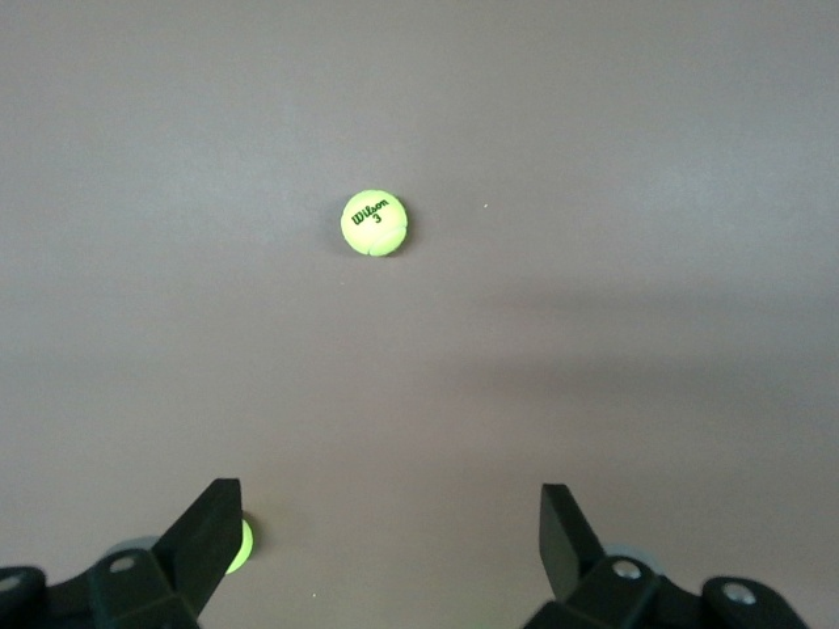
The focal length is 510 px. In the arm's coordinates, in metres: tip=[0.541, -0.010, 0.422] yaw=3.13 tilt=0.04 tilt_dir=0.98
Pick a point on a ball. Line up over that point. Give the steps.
Ball: pixel (374, 219)
Going straight down, the gripper lands at: (423, 328)
Offset right in the picture: about -0.045 m
Offset up in the picture: about 0.120 m
Picture right, in the arm's axes = (cos(yaw), sin(yaw)) = (cos(3.13), sin(3.13)) = (-1.000, 0.012)
Picture up, in the arm's axes = (-sin(yaw), cos(yaw)) = (-0.012, -1.000)
Move = offset right * picture right + offset up * picture up = -0.045 * (-1.000, 0.012) + 0.120 * (-0.012, -1.000) = (0.044, -0.121) m
Goal = tip + move = (0.541, -0.010) + (0.044, -0.121) = (0.585, -0.131) m
Distance to move = sqrt(0.044^2 + (-0.121)^2) = 0.129 m
Lined up already (within 0.02 m)? 0.129 >= 0.02, so no
